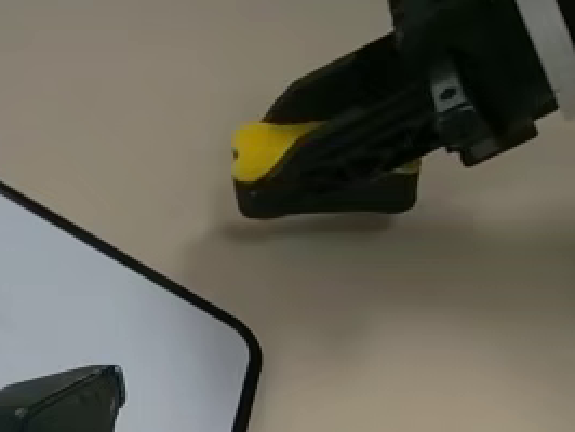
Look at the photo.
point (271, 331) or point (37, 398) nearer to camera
Point (37, 398).
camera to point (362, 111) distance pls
29.7 centimetres.
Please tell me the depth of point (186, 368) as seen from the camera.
24.7 centimetres.
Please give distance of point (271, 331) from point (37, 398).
21.2 centimetres.
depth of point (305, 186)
30.7 centimetres.
